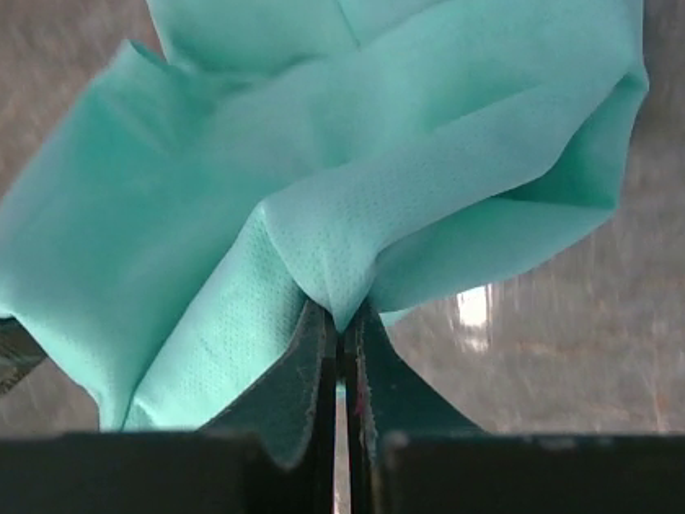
Q1. distance camera the spot at pixel (x=320, y=276)
Give it in cm.
A1. 13.1 cm.

Q2. Is the distance from the camera to the spot at pixel (x=251, y=340) smaller than the distance from the camera to the spot at pixel (x=478, y=92)?
A2. Yes.

Q3. farther from camera: the spot at pixel (x=380, y=350) or the spot at pixel (x=587, y=217)?
A3. The spot at pixel (x=587, y=217).

Q4. Need depth of the spot at pixel (x=59, y=296) from the camera. Give it in cm.
A4. 18.0 cm.

Q5. distance camera the spot at pixel (x=176, y=0)
Give it in cm.
A5. 27.1 cm.

